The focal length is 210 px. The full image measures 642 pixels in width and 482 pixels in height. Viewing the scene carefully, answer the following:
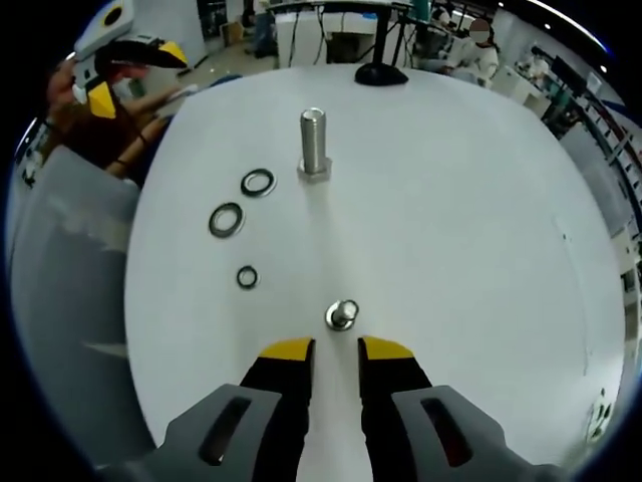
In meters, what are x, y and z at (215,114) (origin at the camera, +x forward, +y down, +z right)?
(0.252, -0.203, -0.178)

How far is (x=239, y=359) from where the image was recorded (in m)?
0.128

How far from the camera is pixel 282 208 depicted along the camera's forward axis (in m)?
0.179

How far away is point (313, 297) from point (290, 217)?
0.229 feet

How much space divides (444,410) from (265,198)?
0.193m

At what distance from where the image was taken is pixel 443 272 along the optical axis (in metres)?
0.157

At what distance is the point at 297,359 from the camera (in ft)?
0.264

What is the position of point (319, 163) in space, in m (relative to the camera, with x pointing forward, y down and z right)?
(0.175, -0.071, -0.008)

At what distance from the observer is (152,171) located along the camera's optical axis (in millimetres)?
207

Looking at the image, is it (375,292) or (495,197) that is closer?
(375,292)

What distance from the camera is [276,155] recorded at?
0.207 metres

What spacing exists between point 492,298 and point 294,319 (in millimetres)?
173

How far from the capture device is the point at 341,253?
0.163 meters

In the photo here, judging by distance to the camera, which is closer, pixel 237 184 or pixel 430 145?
pixel 237 184

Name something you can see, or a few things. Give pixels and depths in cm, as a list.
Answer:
- small bolt (343,315): 14.1 cm
- small washer (246,277): 15.4 cm
- large bolt (312,142): 15.3 cm

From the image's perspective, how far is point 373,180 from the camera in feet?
0.636

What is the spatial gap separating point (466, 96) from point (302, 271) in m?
0.523

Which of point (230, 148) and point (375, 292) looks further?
point (230, 148)
